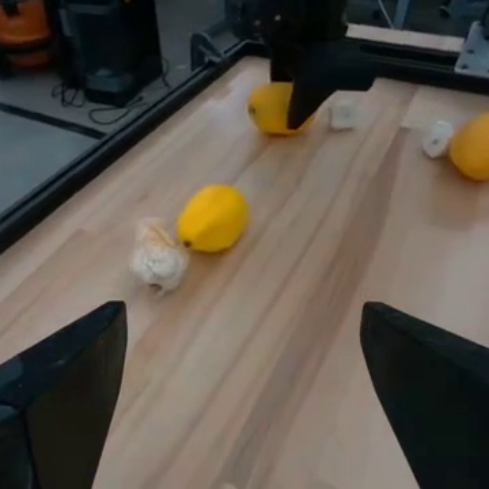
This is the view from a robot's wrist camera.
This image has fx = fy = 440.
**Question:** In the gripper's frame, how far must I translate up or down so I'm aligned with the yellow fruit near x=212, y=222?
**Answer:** Down by 3.9 cm.

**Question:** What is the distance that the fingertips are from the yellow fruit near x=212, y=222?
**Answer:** About 22.6 cm.

